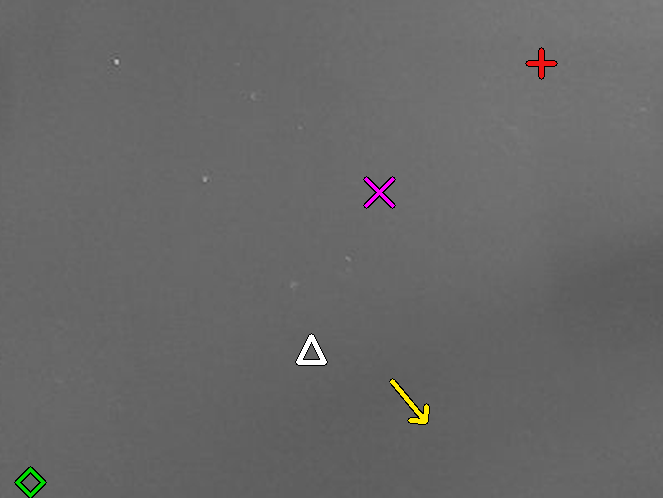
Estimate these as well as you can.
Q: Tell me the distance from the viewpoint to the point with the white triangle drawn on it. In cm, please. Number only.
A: 32.1
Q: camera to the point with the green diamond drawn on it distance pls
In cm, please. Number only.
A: 31.0
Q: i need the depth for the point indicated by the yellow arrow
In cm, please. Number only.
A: 31.6
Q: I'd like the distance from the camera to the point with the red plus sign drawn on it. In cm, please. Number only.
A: 35.0
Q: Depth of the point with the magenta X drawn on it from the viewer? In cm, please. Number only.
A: 33.5
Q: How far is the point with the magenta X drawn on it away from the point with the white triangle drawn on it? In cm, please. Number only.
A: 7.4
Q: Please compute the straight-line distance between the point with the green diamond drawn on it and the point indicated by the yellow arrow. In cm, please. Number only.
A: 15.5
